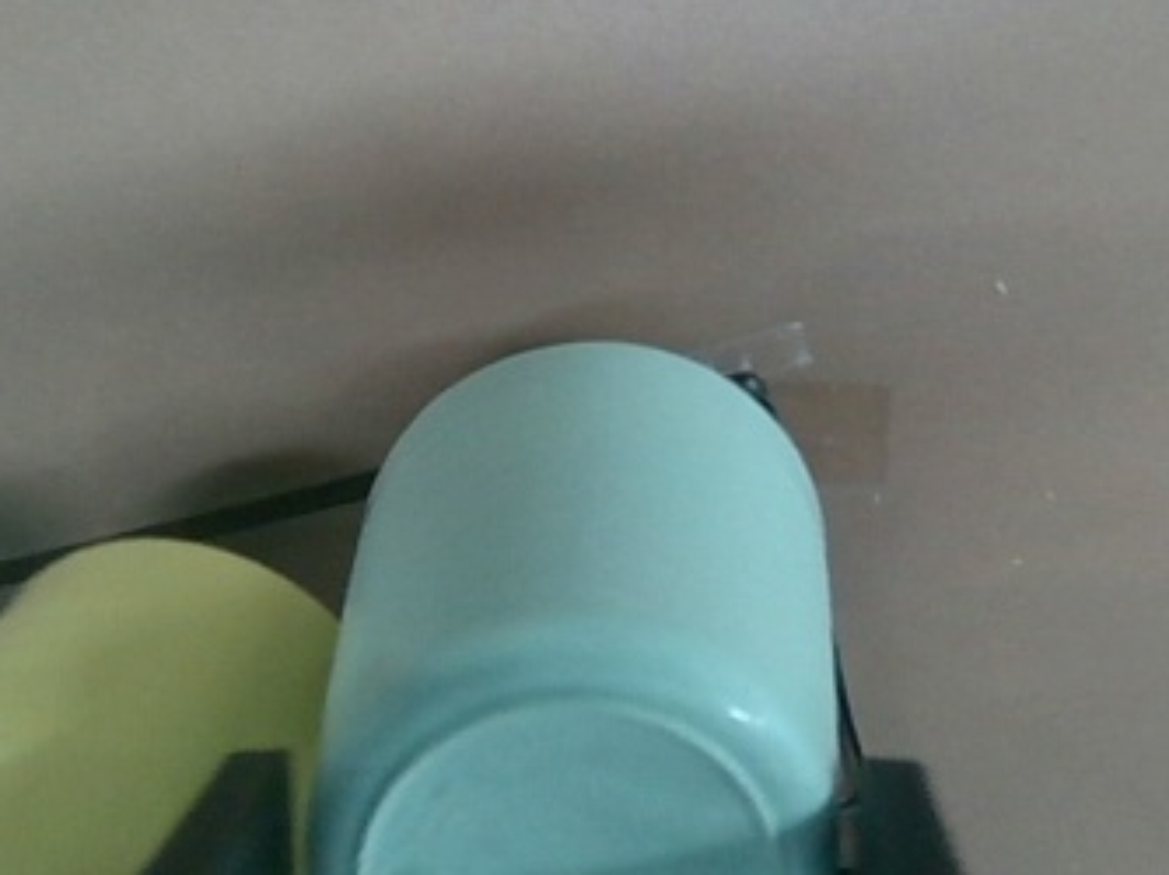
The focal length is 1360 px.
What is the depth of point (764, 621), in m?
0.153
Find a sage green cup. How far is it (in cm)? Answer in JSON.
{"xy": [582, 708], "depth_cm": 13.6}
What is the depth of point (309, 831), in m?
0.143
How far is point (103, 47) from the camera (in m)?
0.271
